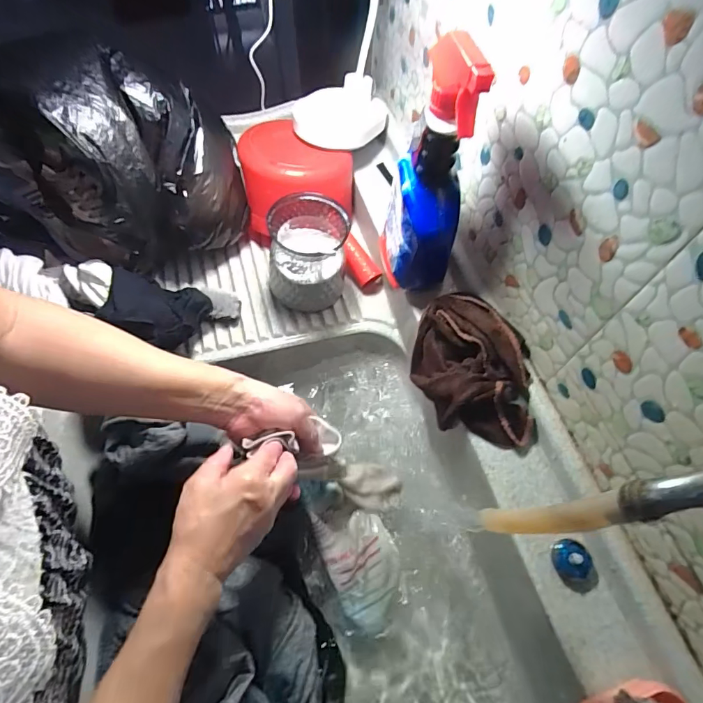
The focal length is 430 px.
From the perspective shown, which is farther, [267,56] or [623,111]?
[267,56]

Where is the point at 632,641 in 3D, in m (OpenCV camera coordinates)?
(0.246, 0.254, 0.376)

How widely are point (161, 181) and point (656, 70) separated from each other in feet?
1.613

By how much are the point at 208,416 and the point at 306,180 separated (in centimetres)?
34.4

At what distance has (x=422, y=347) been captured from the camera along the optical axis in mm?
525

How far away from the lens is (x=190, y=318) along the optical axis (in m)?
0.532

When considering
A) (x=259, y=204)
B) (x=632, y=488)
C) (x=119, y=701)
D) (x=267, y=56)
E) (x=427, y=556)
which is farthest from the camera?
(x=267, y=56)

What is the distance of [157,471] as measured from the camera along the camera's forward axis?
49.5 centimetres

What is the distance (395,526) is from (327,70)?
1.100m

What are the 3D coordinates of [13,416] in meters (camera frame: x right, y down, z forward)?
(-0.183, 0.035, 0.233)

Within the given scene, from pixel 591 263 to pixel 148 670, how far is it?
0.440 m

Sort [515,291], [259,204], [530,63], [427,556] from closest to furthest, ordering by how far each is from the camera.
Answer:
[530,63], [515,291], [427,556], [259,204]

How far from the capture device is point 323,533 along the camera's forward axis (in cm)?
52.6

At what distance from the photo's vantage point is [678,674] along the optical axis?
35.2cm

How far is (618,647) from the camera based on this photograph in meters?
0.377

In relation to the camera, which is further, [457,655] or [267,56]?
[267,56]

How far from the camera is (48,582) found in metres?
0.235

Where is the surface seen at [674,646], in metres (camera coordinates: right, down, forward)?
(0.269, 0.246, 0.358)

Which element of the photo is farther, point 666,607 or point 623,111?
point 666,607

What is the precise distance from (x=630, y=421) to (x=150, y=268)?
1.919ft

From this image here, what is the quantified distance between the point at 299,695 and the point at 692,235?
1.617 feet

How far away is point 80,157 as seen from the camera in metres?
0.538

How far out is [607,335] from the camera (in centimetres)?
35.4
